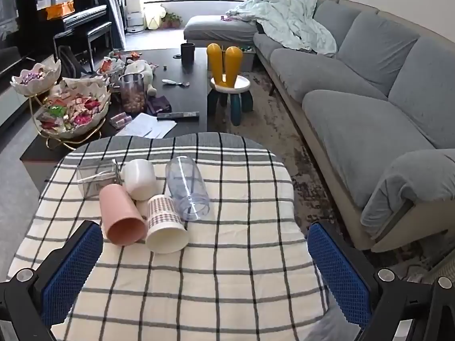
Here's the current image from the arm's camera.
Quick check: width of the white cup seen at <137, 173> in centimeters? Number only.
6.7

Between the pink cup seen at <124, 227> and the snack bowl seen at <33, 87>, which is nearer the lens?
pink cup

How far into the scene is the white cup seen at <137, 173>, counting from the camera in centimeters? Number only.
48.0

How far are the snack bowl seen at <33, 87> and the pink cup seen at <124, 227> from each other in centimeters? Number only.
55.2

